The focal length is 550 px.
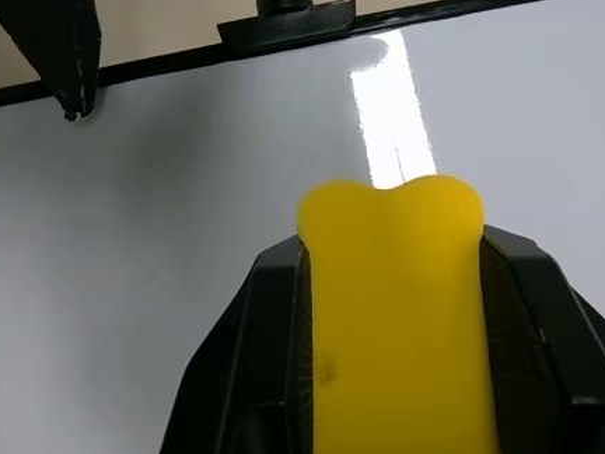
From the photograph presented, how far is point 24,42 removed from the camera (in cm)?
11.2

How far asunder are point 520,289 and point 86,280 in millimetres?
83

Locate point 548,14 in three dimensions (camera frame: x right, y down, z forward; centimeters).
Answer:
(5.5, -4.7, 11.8)

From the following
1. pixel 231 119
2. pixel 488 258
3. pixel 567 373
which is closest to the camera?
pixel 567 373

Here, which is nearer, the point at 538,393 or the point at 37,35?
the point at 538,393

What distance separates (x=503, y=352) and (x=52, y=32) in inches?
4.01

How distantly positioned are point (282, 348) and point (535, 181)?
70mm

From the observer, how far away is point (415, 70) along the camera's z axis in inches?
4.62

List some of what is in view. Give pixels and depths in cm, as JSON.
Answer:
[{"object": "eraser", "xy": [394, 327], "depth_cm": 8.5}]

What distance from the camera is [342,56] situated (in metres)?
0.119

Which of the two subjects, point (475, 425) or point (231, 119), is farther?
point (231, 119)

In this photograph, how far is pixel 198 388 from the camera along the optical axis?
2.58 inches

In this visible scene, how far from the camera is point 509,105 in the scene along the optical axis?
0.114 meters

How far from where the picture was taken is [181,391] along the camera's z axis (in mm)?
66

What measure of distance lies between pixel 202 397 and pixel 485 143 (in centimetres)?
7.8

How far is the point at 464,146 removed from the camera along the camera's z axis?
11.3 centimetres

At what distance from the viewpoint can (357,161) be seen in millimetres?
115

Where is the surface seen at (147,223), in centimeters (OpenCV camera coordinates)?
(-3.1, -0.1, 11.4)
